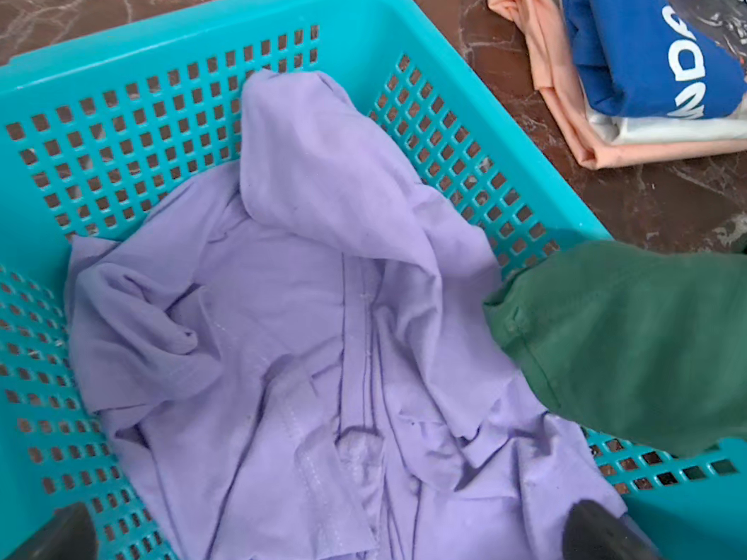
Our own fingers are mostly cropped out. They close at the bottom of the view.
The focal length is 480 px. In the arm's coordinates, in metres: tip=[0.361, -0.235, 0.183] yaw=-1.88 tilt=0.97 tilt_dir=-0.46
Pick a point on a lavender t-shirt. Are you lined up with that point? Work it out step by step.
Lavender t-shirt: pixel (302, 315)
Going straight down, the gripper lands at: (259, 535)
Gap right in the picture ≈ 0.020 m
Gap up in the picture ≈ 0.111 m
Picture right, in the arm's axes = (cos(yaw), sin(yaw)) = (cos(-1.88), sin(-1.88)) = (-0.304, -0.953)
Picture up, in the arm's axes = (-sin(yaw), cos(yaw)) = (0.953, -0.304)
Move = gap right × picture right + gap up × picture up = 0.020 × (-0.304, -0.953) + 0.111 × (0.953, -0.304) = (0.100, -0.053) m
Target = tip + move = (0.361, -0.235) + (0.100, -0.053) = (0.461, -0.288) m
Length of the move = √(0.100² + (-0.053)²) = 0.113 m
Lined up (within 0.02 m)? 0.113 ≥ 0.02, so no
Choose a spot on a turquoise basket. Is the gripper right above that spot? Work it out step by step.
Turquoise basket: pixel (112, 54)
Going straight down, the gripper lands at: (259, 535)
Gap right in the picture ≈ -0.085 m
Gap up in the picture ≈ 0.178 m
Picture right, in the arm's axes = (cos(yaw), sin(yaw)) = (cos(-1.88), sin(-1.88)) = (-0.304, -0.953)
Picture up, in the arm's axes = (-sin(yaw), cos(yaw)) = (0.953, -0.304)
Move = gap right × picture right + gap up × picture up = -0.085 × (-0.304, -0.953) + 0.178 × (0.953, -0.304) = (0.195, 0.027) m
Target = tip + move = (0.361, -0.235) + (0.195, 0.027) = (0.556, -0.208) m
Length of the move = √(0.195² + 0.027²) = 0.197 m
Lined up (within 0.02 m)? 0.197 ≥ 0.02, so no
